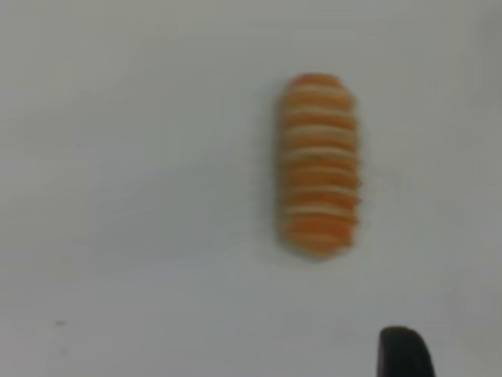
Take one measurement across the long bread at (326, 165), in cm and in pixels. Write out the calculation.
True size ~ 6.1 cm
Endpoints: (277, 167), (358, 165)
Apparent size = sqrt((358 - 277)**2 + (167 - 165)**2) = 81 px
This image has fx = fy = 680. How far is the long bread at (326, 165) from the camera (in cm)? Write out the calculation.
Depth = focal length * true size / apparent size = 680 * 6.1 / 81 = 51.2 cm
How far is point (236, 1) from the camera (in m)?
0.592
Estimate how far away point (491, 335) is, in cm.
48.7
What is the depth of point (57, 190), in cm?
52.6
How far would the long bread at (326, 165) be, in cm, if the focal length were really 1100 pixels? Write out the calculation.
Depth = focal length * true size / apparent size = 1100 * 6.1 / 81 = 82.8 cm
